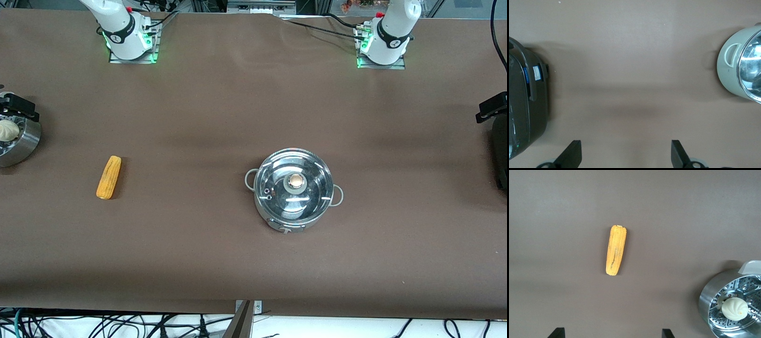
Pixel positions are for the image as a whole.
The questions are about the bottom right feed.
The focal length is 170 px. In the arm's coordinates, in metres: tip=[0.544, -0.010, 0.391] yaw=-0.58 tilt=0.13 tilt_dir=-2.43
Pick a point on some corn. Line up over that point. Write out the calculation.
Corn: at (616, 249)
Spot straight below the gripper: (625, 262)
Gap right in the image: about -0.025 m
Gap up in the image: about 0.047 m
Image right, in the arm's axes = (cos(yaw), sin(yaw)) = (cos(-0.58), sin(-0.58)) = (0.836, -0.548)
Image up, in the arm's axes = (-sin(yaw), cos(yaw)) = (0.548, 0.836)
Move = gap right * image right + gap up * image up = -0.025 * (0.836, -0.548) + 0.047 * (0.548, 0.836) = (0.005, 0.053) m
Goal = tip + move = (0.544, -0.010) + (0.005, 0.053) = (0.549, 0.043) m
Length of the move = sqrt(0.005^2 + 0.053^2) = 0.053 m
Already lined up (within 0.02 m)? 0.053 >= 0.02, so no
